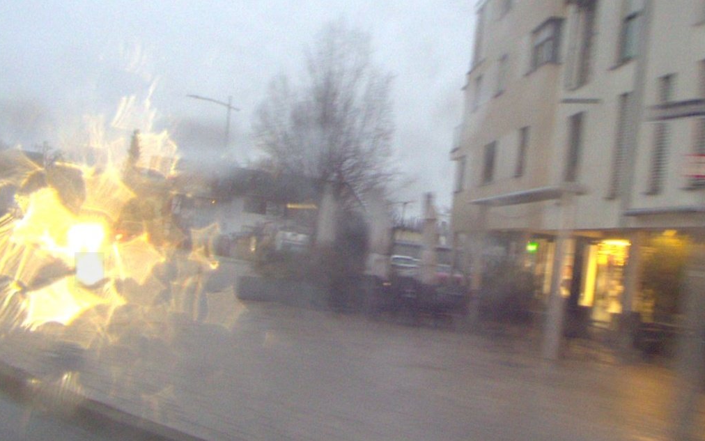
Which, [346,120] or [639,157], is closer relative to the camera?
[639,157]

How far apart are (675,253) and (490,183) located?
10441 millimetres

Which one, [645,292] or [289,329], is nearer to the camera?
[289,329]

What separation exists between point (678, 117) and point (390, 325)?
916 cm

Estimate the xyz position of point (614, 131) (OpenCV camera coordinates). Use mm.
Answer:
(6436, -2102, 16653)

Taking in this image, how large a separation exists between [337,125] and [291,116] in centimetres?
214

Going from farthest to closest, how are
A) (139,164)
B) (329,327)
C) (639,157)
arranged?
(139,164), (639,157), (329,327)

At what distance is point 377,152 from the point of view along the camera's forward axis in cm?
2273

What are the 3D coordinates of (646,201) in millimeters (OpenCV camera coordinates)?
(6389, -389, 14584)

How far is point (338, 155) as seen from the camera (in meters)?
22.2

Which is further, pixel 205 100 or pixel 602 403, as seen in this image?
pixel 205 100

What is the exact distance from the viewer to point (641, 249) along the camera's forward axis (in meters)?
15.2

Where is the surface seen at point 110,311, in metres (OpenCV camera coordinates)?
(-4.24, 1.56, 12.30)

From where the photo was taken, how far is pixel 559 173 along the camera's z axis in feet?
65.0

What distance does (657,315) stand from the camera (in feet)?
50.2

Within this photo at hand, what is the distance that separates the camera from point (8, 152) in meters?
40.9

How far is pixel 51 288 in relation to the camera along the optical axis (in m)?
17.1

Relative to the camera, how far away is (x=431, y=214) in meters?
16.9

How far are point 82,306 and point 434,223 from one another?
26.6 feet

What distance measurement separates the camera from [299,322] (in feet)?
44.3

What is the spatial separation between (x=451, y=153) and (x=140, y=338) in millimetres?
26008

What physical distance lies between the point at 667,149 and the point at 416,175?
9.79 metres

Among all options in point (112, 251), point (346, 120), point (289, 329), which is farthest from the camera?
point (112, 251)
